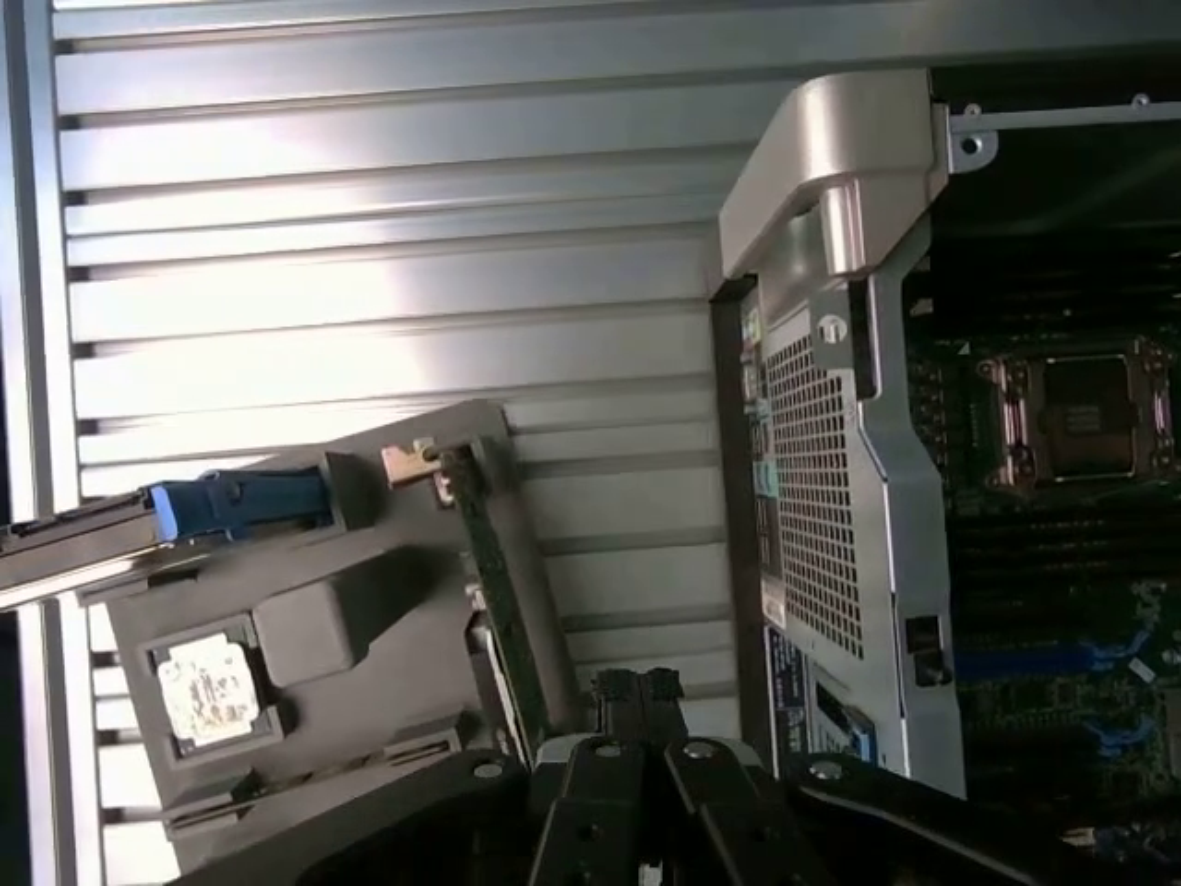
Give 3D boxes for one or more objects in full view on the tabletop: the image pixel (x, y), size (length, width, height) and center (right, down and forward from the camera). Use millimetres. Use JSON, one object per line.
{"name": "silver computer case", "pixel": [829, 209], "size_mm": [203, 46, 166], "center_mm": [89, -3, 289]}

